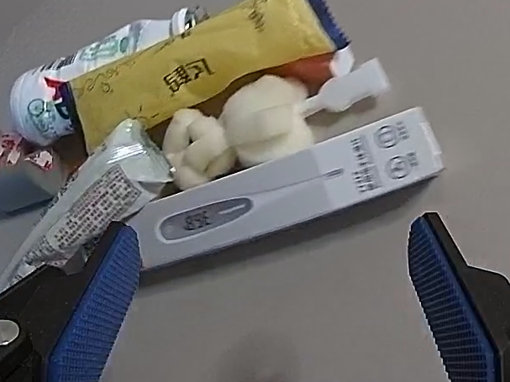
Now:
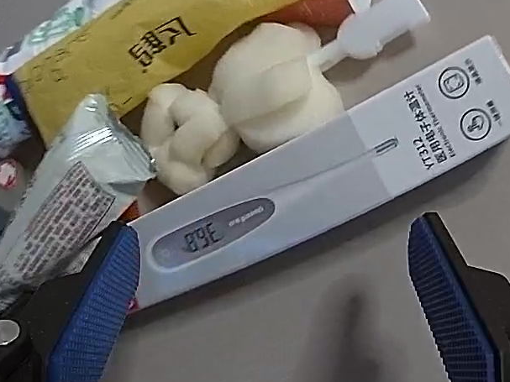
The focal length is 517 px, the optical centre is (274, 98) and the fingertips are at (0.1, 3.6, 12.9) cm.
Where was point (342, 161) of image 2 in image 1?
[303, 179]
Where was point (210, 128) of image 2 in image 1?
[215, 146]
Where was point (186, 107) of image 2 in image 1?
[199, 128]
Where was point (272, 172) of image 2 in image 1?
[254, 181]
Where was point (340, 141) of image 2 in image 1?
[303, 166]
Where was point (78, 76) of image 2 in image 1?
[122, 92]
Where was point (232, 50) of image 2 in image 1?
[240, 92]
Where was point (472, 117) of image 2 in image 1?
[397, 161]
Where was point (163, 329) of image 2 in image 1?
[159, 291]
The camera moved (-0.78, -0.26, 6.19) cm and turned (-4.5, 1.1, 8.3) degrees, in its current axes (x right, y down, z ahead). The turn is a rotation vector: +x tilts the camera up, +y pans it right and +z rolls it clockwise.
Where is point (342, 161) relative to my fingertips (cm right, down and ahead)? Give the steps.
Same point in image 1: (303, 179)
Lens distortion: small
With the camera's turn undone = (303, 179) rotated by (4.5, -1.1, -8.3) degrees = (301, 134)
Parallax in x = 301 - 342 = -41 px
Pixels from centre = 301 - 274 = 27 px
Depth = (focal length * move right - pixels from centre * move ahead) / parallax = (517 * (-0.78) - 27 * 6.19) / (-41) = (-403.26 - 167.13) / (-41) = -570.39 / (-41) = 13.9 cm
Right of the camera = (x - centre x) * depth / focal length = (342 - 274) * 13.9 / 517 = 1.8 cm
Down from the camera = (y - centre y) * depth / focal length = (161 - 98) * 13.9 / 517 = 1.7 cm
From the fingertips = (right, down, depth) - fingertips = (1.8, 1.7, 13.9) - (0.1, 3.6, 12.9) = (1.7, -1.9, 1.0) cm
If I closed now, would that point be between the fingertips? maybe
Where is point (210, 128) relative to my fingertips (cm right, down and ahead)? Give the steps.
Same point in image 1: (215, 146)
Lens distortion: small
With the camera's turn undone = (215, 146) rotated by (4.5, -1.1, -8.3) degrees = (210, 114)
Parallax in y = 114 - 128 = -14 px
Pixels from centre = 114 - 98 = 16 px
Depth = (focal length * move down - pixels from centre * move ahead) / parallax = (517 * (-0.26) - 16 * 6.19) / (-14) = (-134.42 - 99.04) / (-14) = -233.46 / (-14) = 16.7 cm
Right of the camera = (x - centre x) * depth / focal length = (210 - 274) * 16.7 / 517 = -2.1 cm
Down from the camera = (y - centre y) * depth / focal length = (128 - 98) * 16.7 / 517 = 1.0 cm
From the fingertips = (right, down, depth) - fingertips = (-2.1, 1.0, 16.7) - (0.1, 3.6, 12.9) = (-2.2, -2.6, 3.8) cm
If I closed now, would that point be between the fingertips? no
